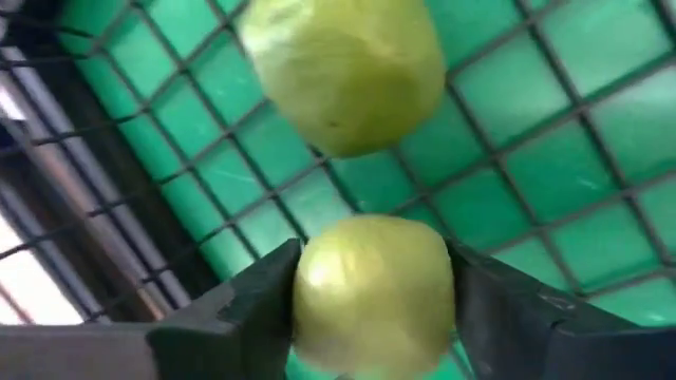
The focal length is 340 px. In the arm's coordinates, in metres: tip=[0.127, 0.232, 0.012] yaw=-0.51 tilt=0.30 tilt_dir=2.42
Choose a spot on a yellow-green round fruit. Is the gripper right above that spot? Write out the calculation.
Yellow-green round fruit: pixel (345, 54)
Going straight down, the gripper lands at: (372, 252)
Gap right in the picture ≈ -0.002 m
Gap up in the picture ≈ 0.056 m
Picture right, in the arm's axes = (cos(yaw), sin(yaw)) = (cos(-0.51), sin(-0.51)) = (0.873, -0.488)
Picture up, in the arm's axes = (-sin(yaw), cos(yaw)) = (0.488, 0.873)
Move = gap right × picture right + gap up × picture up = -0.002 × (0.873, -0.488) + 0.056 × (0.488, 0.873) = (0.026, 0.050) m
New position = tip + move = (0.127, 0.232) + (0.026, 0.050) = (0.153, 0.282) m
Distance to move = √(0.026² + 0.050²) = 0.056 m
Lined up (within 0.02 m)? 0.056 ≥ 0.02, so no
